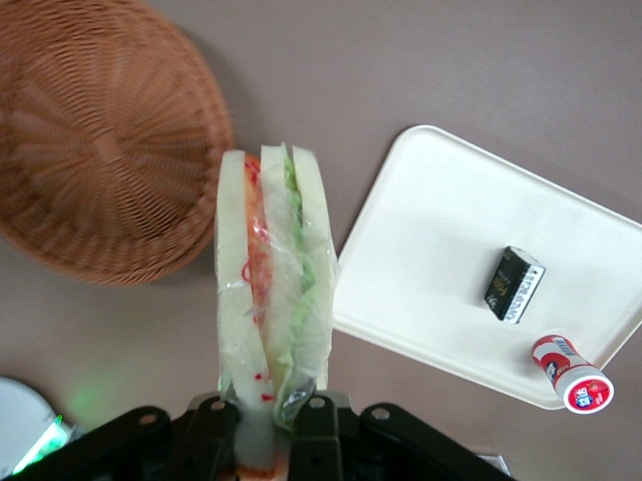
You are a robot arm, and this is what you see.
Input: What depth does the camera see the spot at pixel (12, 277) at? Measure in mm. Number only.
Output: 498
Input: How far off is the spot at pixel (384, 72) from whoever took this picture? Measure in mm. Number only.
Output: 400
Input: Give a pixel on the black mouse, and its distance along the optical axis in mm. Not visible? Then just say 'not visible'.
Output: not visible
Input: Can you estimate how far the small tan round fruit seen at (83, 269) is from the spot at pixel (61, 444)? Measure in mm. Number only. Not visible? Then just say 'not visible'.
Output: not visible
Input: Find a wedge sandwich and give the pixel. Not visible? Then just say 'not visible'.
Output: (269, 271)
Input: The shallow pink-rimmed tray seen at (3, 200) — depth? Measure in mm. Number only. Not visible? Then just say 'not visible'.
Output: not visible
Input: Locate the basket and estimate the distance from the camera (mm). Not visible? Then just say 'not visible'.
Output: (95, 150), 423 millimeters
